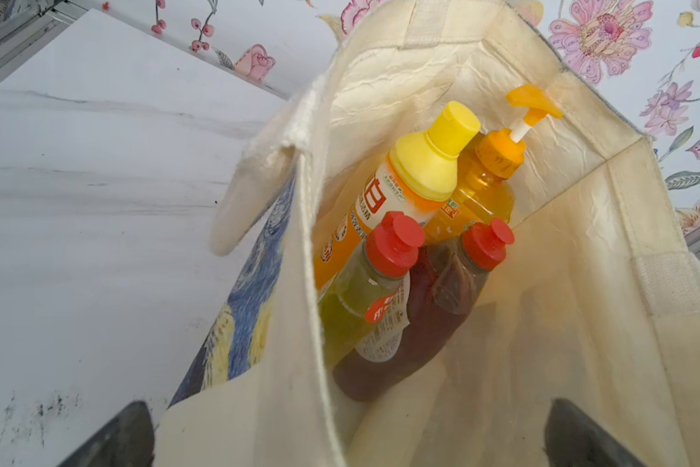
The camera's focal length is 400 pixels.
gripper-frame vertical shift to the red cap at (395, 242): down by 3 centimeters
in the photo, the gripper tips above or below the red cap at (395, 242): below
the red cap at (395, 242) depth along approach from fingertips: 12 centimeters
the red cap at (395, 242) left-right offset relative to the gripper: right by 2 centimeters
